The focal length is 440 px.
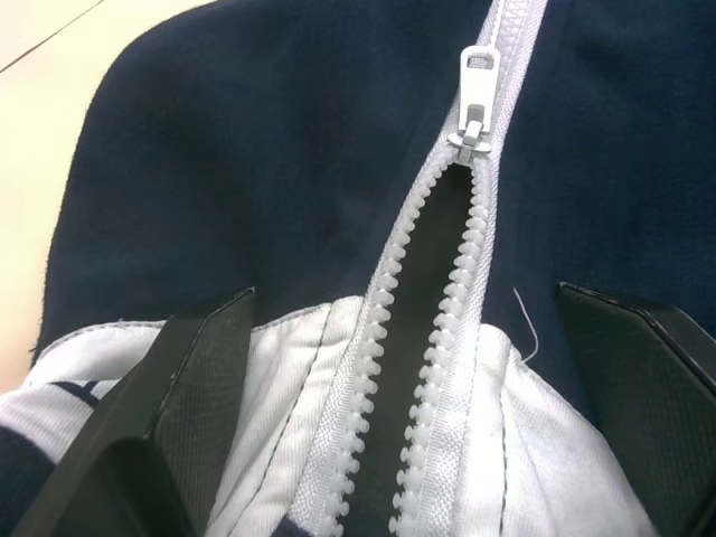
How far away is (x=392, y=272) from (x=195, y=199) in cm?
4.8

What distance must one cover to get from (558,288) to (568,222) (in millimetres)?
16

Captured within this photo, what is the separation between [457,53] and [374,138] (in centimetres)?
3.2

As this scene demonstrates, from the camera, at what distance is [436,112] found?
104 mm

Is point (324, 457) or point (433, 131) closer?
point (324, 457)

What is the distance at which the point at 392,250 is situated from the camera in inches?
3.47

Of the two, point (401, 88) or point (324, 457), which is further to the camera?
point (401, 88)

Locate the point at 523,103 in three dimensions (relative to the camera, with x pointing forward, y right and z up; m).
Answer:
(0.104, 0.039, 0.040)

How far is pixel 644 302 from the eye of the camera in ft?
0.254

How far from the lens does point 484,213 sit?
9.1 centimetres

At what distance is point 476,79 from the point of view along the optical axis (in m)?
0.104

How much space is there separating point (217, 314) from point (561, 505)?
0.069m

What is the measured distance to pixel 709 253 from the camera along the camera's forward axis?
0.319 ft

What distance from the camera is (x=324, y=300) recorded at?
9.4 centimetres

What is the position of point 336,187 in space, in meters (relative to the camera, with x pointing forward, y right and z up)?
(0.100, -0.005, 0.019)

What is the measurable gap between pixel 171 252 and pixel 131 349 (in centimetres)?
2.3

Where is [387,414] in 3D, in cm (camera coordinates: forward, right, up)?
(7.7, 0.5, -2.5)

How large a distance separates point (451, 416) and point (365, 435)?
0.015 m

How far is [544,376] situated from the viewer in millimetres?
88

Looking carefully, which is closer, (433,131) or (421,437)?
(421,437)

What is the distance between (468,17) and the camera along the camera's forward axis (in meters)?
0.110
